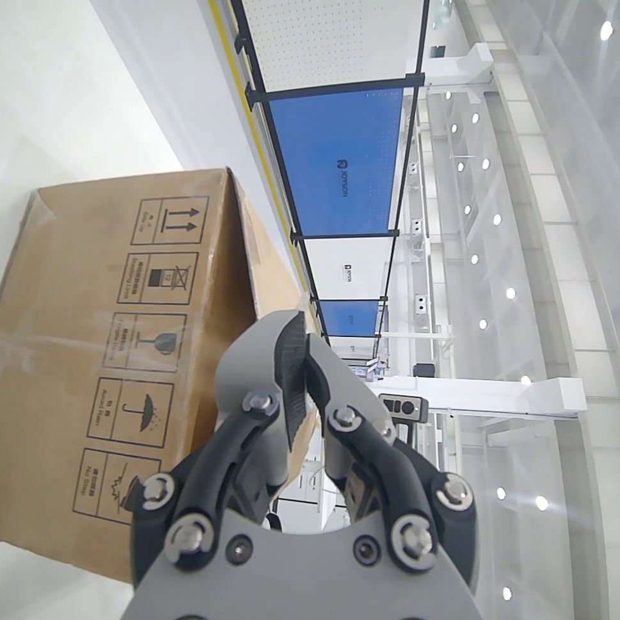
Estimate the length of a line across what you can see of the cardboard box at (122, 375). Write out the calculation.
True size ≈ 23.6 cm
Endpoints: (57, 559), (196, 171)
Apparent size = √((196 - 57)² + (559 - 171)²) = 412 px
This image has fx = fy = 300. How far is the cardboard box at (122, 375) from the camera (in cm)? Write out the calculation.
Distance from the camera = focal length × true size / apparent size = 300 × 23.6 / 412 = 17.2 cm
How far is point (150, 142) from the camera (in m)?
0.339
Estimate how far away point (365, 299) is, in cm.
435.9
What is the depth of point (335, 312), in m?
4.737
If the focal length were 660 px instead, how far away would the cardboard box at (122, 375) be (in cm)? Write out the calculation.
Distance from the camera = focal length × true size / apparent size = 660 × 23.6 / 412 = 37.8 cm
